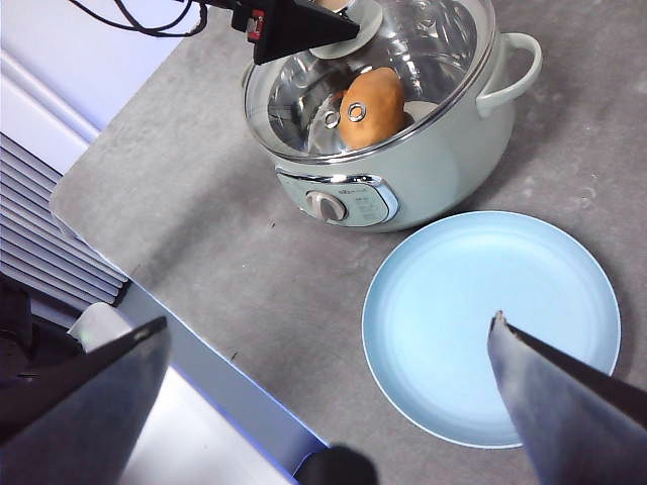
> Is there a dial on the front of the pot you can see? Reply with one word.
Yes
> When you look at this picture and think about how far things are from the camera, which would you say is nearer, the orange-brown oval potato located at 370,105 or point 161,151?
orange-brown oval potato located at 370,105
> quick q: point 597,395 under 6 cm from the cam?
No
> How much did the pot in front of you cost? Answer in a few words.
Can't tell from the photo.
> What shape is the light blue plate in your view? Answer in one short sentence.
The plate is round.
